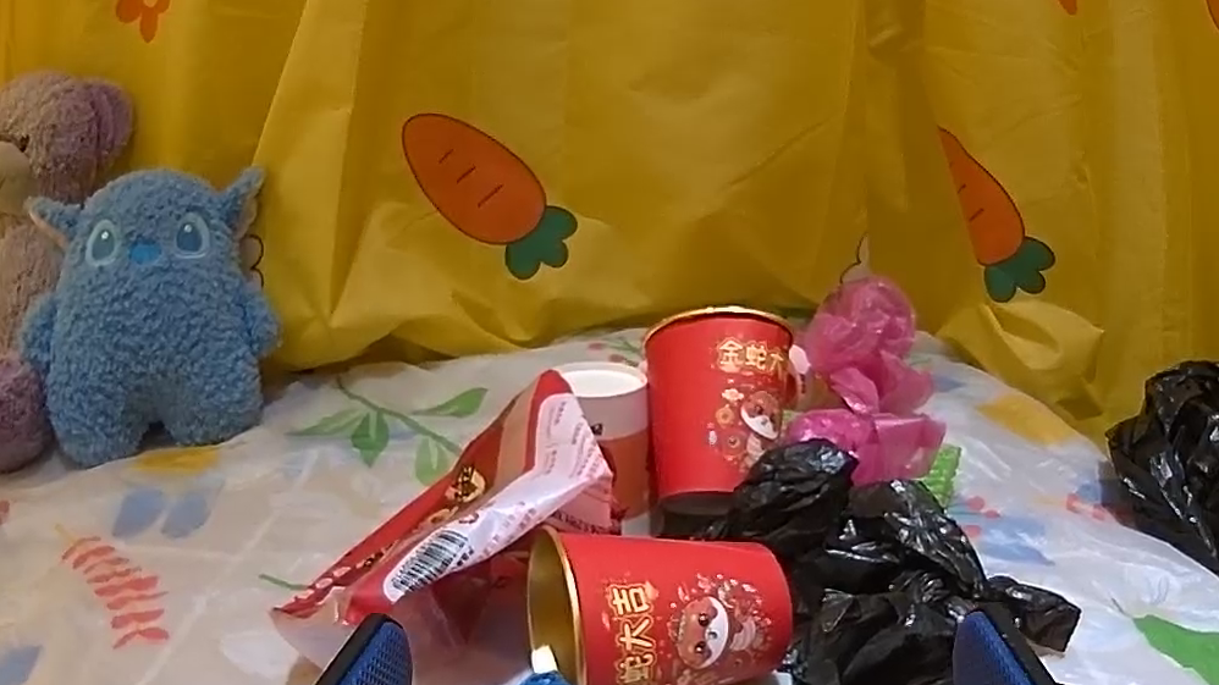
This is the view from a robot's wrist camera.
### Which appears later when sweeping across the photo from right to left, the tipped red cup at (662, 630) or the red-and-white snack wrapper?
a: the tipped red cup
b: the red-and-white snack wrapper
b: the red-and-white snack wrapper

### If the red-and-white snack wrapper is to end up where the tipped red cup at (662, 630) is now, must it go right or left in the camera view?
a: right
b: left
a: right

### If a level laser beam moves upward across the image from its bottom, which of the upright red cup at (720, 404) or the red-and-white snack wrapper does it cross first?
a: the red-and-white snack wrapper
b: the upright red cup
a: the red-and-white snack wrapper

